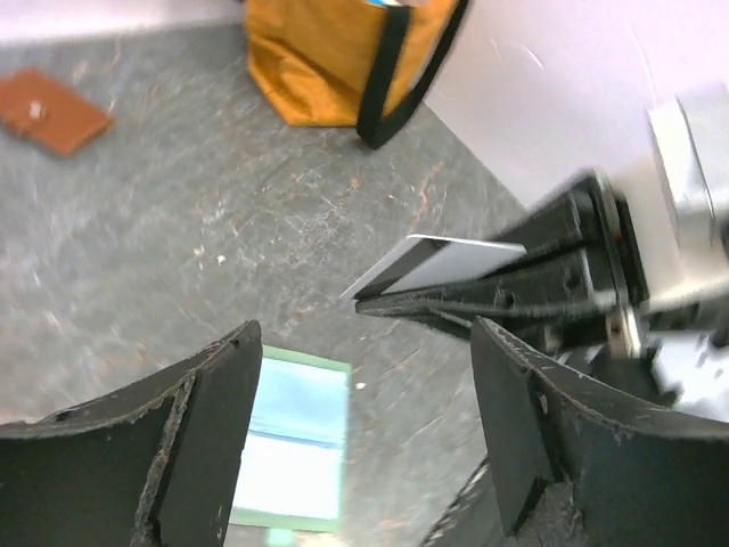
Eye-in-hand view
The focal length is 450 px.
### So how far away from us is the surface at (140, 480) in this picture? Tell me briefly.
About 7.2 cm.

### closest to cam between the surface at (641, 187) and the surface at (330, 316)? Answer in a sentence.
It's the surface at (641, 187).

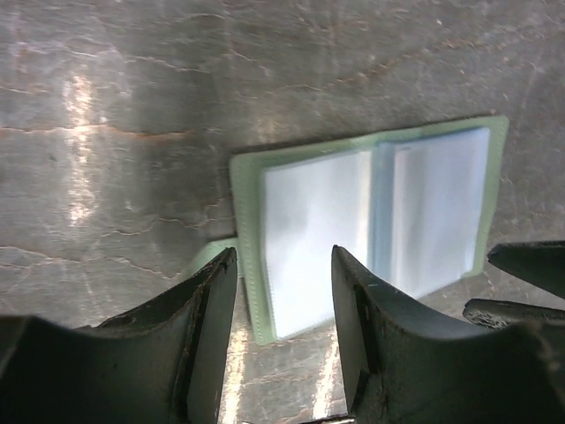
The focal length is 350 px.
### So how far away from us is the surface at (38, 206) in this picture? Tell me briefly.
About 13.7 cm.

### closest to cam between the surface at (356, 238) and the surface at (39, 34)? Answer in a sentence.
It's the surface at (39, 34).

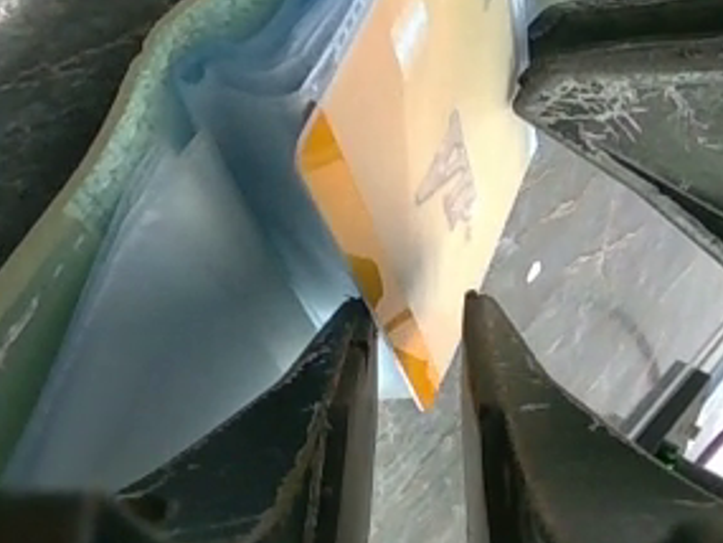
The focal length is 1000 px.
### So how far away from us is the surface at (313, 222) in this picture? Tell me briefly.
About 12.4 cm.

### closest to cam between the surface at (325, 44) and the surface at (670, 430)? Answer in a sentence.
It's the surface at (325, 44).

